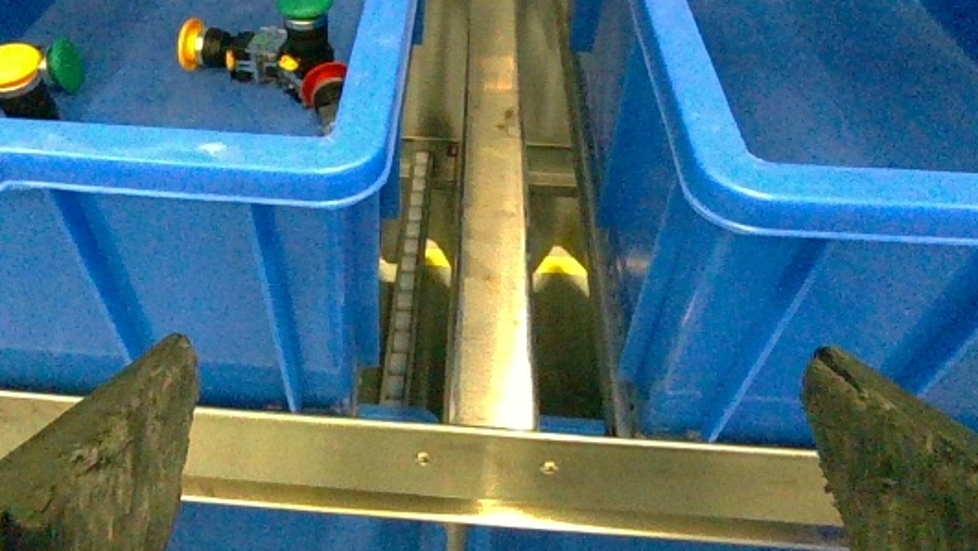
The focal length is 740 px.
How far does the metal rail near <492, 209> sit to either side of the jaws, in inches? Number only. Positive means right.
1.2
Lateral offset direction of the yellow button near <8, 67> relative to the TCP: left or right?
left
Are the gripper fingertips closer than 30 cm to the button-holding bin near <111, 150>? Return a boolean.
true
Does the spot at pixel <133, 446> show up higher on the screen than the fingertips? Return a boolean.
false
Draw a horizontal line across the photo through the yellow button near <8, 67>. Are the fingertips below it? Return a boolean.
true
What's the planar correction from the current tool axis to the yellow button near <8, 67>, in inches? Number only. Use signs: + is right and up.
-10.3, -3.3
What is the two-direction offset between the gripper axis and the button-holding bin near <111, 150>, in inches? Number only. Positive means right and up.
-4.0, -1.1
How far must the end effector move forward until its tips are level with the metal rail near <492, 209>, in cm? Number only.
25.9
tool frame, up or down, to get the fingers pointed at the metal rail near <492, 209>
down
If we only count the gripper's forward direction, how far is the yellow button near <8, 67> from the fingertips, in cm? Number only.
35.3
